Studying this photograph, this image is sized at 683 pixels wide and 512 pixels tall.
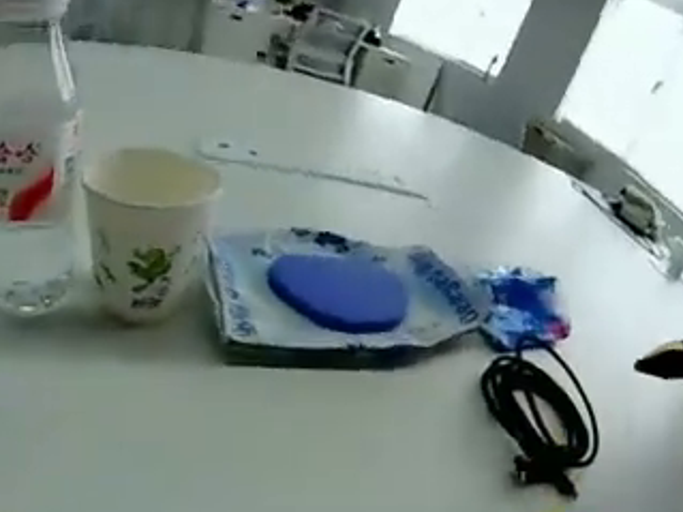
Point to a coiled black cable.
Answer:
(540, 410)

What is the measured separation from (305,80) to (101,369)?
899 mm

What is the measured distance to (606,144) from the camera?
2.378 meters

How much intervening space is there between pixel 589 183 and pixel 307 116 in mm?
2344

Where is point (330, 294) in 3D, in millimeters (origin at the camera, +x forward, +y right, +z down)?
(307, -7, 26)

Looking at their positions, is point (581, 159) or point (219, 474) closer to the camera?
point (219, 474)

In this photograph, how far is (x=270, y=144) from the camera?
540 mm

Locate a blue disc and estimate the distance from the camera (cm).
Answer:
[337, 290], 31.3 cm

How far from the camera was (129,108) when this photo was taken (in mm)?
507

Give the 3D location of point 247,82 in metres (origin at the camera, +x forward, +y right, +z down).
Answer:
(0.785, -0.162, -0.326)

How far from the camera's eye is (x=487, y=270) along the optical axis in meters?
0.474

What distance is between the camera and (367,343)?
0.908 ft

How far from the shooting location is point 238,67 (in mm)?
893

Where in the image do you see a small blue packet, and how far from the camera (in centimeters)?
(519, 309), 40.8 centimeters

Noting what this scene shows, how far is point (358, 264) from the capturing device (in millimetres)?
354

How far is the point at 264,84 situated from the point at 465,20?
11.051 feet

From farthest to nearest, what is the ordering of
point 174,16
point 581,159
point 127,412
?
point 581,159, point 174,16, point 127,412

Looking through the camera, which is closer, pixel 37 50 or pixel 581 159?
pixel 37 50

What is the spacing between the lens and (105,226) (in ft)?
0.635

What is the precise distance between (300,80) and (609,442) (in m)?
0.900

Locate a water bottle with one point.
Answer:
[22,140]

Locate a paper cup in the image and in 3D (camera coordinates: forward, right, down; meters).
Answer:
[146, 226], at (0.196, -0.089, -0.016)
